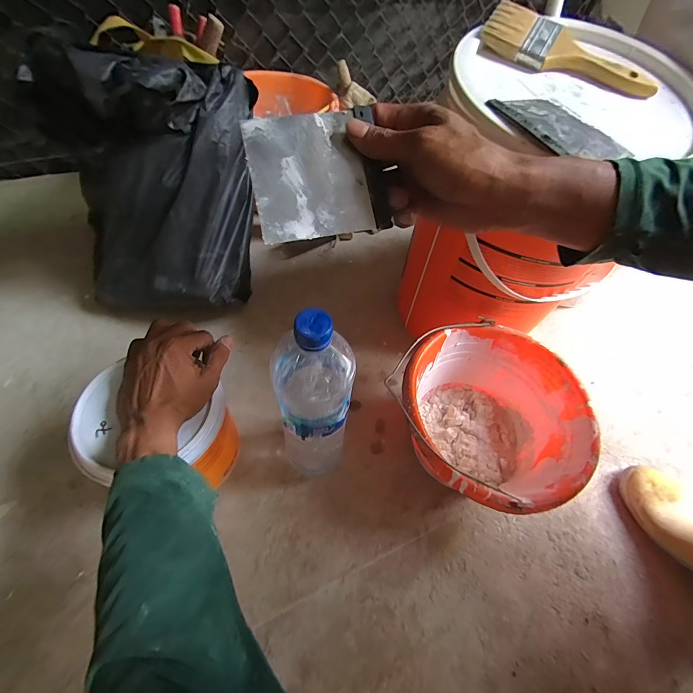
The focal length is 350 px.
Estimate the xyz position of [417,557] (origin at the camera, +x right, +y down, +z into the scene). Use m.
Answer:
(0.097, 0.287, 0.475)

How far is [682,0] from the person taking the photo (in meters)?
0.429

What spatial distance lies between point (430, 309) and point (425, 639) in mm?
487

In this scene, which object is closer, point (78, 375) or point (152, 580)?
point (152, 580)

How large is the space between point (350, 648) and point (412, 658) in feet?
0.246

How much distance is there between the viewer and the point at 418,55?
1.071 meters

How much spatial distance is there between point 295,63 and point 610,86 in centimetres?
86.6

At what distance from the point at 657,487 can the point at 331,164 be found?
640 millimetres

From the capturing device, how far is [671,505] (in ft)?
1.651

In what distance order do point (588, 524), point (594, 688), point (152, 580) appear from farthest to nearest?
point (588, 524), point (594, 688), point (152, 580)

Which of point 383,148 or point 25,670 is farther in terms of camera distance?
point 25,670

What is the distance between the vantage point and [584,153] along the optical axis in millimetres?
327

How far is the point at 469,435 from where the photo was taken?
545 mm

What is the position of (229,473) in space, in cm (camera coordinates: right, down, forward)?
(-17.1, 18.5, 50.5)

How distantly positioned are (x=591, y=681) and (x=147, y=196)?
0.871 metres

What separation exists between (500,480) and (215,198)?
0.601m

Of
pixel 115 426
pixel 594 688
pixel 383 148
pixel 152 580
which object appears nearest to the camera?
pixel 152 580

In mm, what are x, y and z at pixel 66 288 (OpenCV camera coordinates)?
(-541, -112, 665)

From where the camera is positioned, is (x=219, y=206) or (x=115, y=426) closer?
(x=115, y=426)

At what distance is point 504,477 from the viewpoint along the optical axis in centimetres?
51.6

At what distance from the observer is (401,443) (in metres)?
0.564

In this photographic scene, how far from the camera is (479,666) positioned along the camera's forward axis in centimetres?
41.9

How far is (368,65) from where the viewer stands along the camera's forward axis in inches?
40.90
